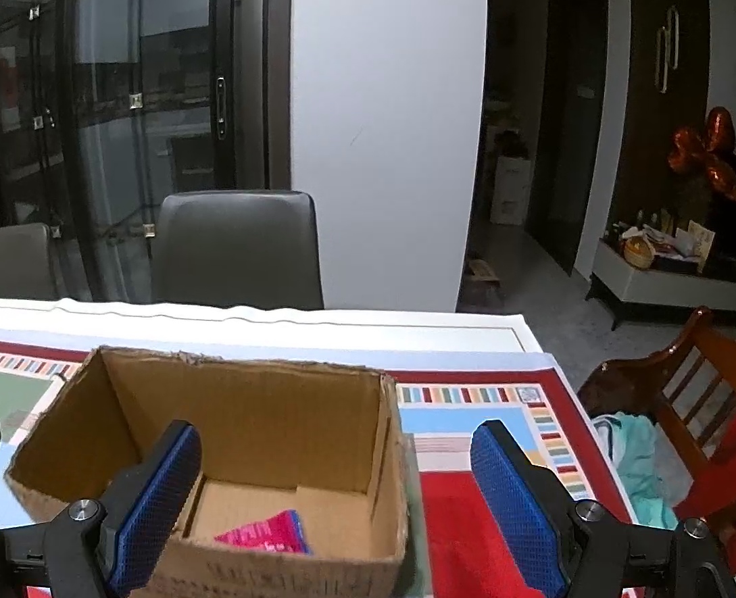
Query: Range to the spot at (443,48), in feet? Return JSON.
Result: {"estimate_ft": 3.5}
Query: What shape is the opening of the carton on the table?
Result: Roughly rectangular
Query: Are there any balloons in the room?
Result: Yes, shiny red ones
Query: I'm checking: the spot at (111,411) further than 2 ft from the camera? Return JSON.
Result: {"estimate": false}
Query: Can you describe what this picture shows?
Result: A gripper with two blue-padded fingers is over a table with a colourful covering, where an open cardboard box holds a bright pink item, with chairs and a hallway behind.
Query: Of the pink snack packet located at (265,534) and the open cardboard box located at (276,586), which one is farther from the camera? Return JSON.
Result: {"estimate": "pink snack packet"}
